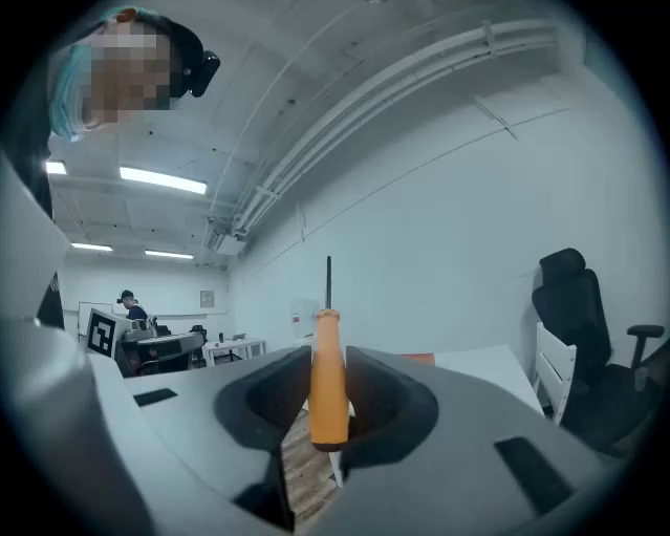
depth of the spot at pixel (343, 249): 1.7 meters
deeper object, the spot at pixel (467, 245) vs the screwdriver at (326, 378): The spot at pixel (467, 245)
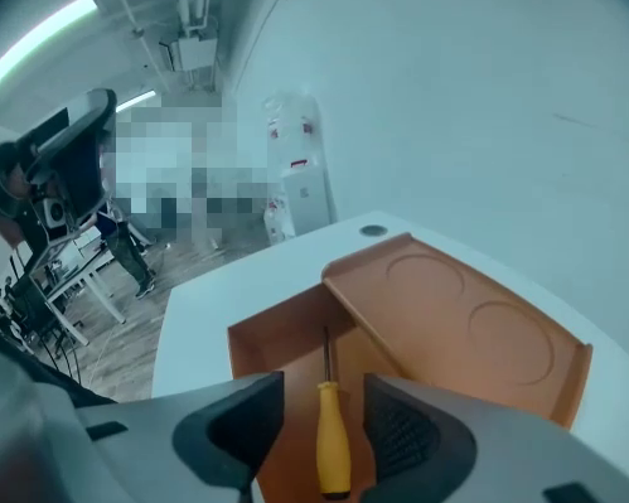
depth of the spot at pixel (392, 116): 0.6 meters
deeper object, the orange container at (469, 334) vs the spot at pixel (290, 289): The spot at pixel (290, 289)
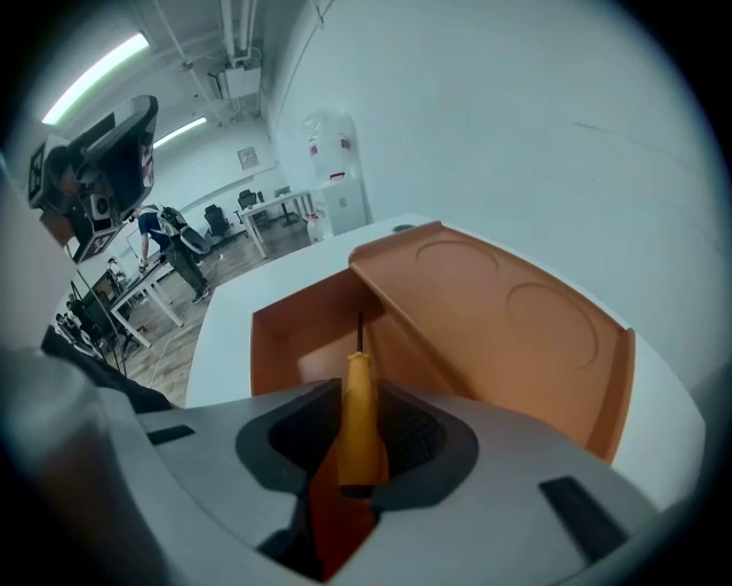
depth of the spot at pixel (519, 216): 0.4 meters
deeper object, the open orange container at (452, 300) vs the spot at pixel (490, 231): The spot at pixel (490, 231)
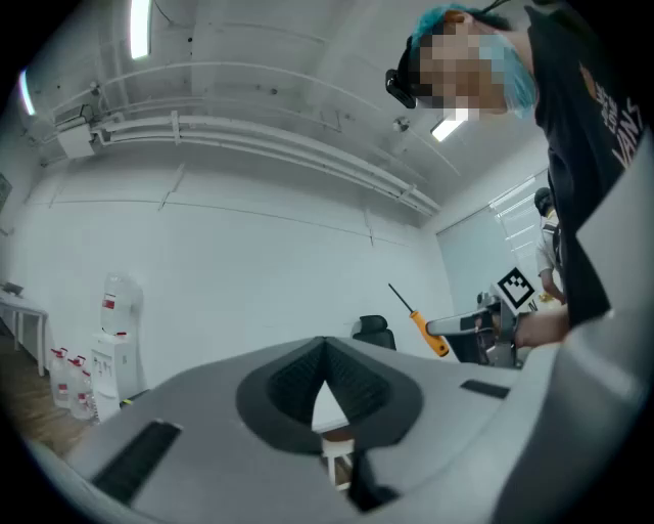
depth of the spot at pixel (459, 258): 2.1 meters
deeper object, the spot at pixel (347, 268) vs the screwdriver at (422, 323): The spot at pixel (347, 268)
